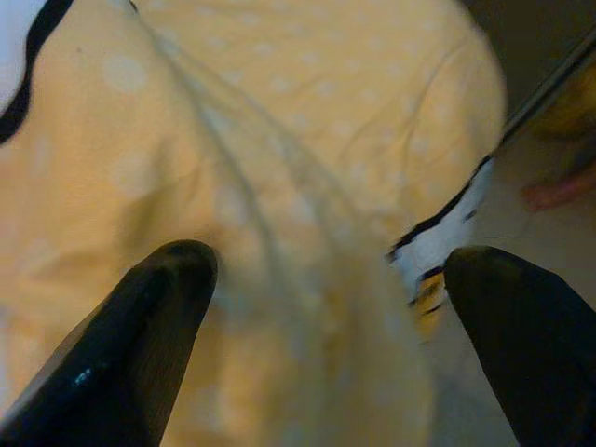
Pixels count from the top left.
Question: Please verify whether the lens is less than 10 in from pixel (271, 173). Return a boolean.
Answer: True

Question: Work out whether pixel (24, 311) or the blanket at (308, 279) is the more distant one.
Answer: Probably the blanket at (308, 279).

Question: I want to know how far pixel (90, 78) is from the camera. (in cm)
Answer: Approximately 10.3 cm.

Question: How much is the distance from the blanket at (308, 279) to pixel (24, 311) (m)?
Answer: Straight line: 0.084 m.

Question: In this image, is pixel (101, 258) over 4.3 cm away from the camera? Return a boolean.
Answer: True

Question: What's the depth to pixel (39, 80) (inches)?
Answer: That's 4.0 in.

